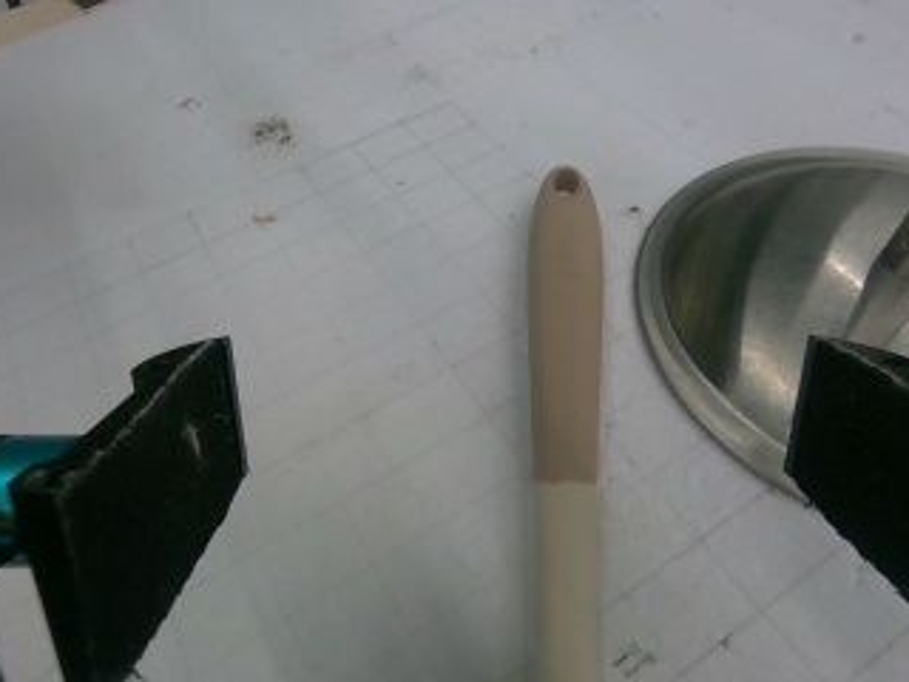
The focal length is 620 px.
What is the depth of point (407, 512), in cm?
16.4
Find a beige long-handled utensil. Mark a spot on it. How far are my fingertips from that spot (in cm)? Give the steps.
Where the fingertips would meet: pixel (497, 387), depth: about 11.2 cm
Beige long-handled utensil: pixel (563, 242), depth: about 19.9 cm
Ahead = object depth - fingertip depth = 19.9 - 11.2 = 8.7 cm
Right of the fingertips: about 2.9 cm
Down from the fingertips: about -4.0 cm
Straight-line distance = sqrt(ahead^2 + right^2 + down^2) = sqrt(8.7^2 + 2.9^2 + (-4.0)^2) = 10.0 cm
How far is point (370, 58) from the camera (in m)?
0.300
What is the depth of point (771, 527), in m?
0.151
